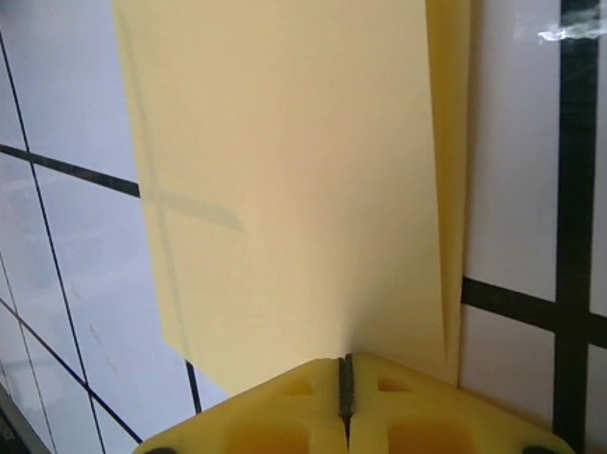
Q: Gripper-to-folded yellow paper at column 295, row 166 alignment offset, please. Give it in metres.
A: 0.009 m to the left, 0.035 m up.
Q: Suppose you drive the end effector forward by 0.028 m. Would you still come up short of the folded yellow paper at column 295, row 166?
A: No.
